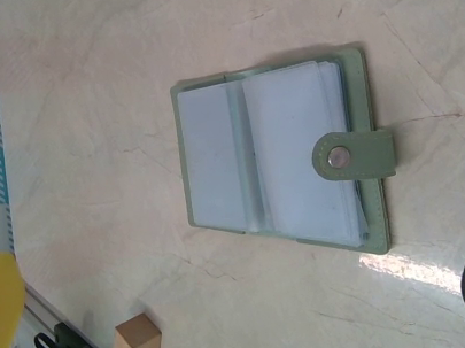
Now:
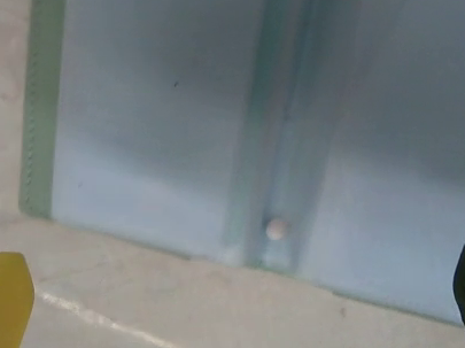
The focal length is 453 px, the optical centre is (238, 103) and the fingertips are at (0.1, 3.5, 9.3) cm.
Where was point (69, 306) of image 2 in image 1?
[218, 274]
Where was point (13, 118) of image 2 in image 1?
[181, 184]
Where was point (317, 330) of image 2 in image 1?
[306, 268]
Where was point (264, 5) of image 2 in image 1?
[230, 115]
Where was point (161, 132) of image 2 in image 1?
[217, 175]
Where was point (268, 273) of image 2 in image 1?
[274, 237]
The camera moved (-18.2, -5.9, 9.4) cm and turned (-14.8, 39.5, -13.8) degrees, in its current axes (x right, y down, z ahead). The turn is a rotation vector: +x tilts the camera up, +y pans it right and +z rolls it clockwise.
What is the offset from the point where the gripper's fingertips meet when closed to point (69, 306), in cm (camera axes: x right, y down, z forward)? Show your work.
Same point in image 1: (218, 274)
Lens distortion: small
With the camera's turn undone = (218, 274) rotated by (14.8, -39.5, 13.8) degrees = (-196, 125)
Disparity in x = -196 − 69 = -265 px
Pixels from centre = -196 − 238 = -434 px
Depth = (focal length × move right − pixels from centre × move ahead) ÷ disparity = (453 × (-18.2) − (-434) × 9.4) ÷ (-265) = (-8244.6 − (-4079.6)) ÷ (-265) = -4165 ÷ (-265) = 15.7 cm
Right of the camera = (x − centre x) × depth ÷ focal length = (69 − 238) × 15.7 ÷ 453 = -5.9 cm
Down from the camera = (y − centre y) × depth ÷ focal length = (306 − 103) × 15.7 ÷ 453 = 7.0 cm
Offset = (right, down, depth) − fingertips = (-5.9, 7.0, 15.7) − (0.1, 3.5, 9.3) = (-6.0, 3.5, 6.4) cm
Between the fingers? no
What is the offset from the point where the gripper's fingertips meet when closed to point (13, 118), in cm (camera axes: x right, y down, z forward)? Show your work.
Same point in image 1: (181, 184)
Lens distortion: small
With the camera's turn undone = (181, 184) rotated by (14.8, -39.5, 13.8) degrees = (-250, -3)
Disparity in x = -250 − 13 = -263 px
Pixels from centre = -250 − 238 = -488 px
Depth = (focal length × move right − pixels from centre × move ahead) ÷ disparity = (453 × (-18.2) − (-488) × 9.4) ÷ (-263) = (-8244.6 − (-4587.2)) ÷ (-263) = -3657.4 ÷ (-263) = 13.9 cm
Right of the camera = (x − centre x) × depth ÷ focal length = (13 − 238) × 13.9 ÷ 453 = -6.9 cm
Down from the camera = (y − centre y) × depth ÷ focal length = (118 − 103) × 13.9 ÷ 453 = 0.5 cm
Offset = (right, down, depth) − fingertips = (-6.9, 0.5, 13.9) − (0.1, 3.5, 9.3) = (-7.0, -3.0, 4.6) cm
Between the fingers? no
